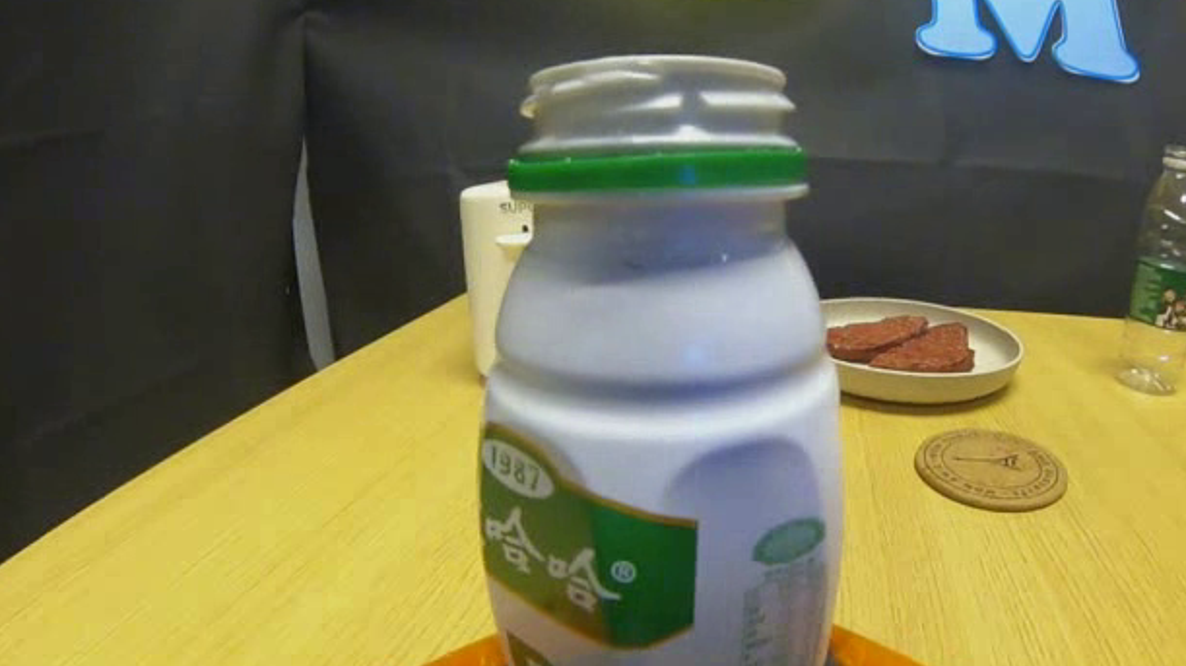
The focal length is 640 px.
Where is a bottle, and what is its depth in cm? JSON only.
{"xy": [658, 391], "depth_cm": 7.6}
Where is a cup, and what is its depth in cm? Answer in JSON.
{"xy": [495, 220], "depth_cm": 37.9}
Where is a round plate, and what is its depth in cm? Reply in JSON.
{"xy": [891, 385], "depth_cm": 39.7}
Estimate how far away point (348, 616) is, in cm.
21.1
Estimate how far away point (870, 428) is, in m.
0.381
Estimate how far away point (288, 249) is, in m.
0.709
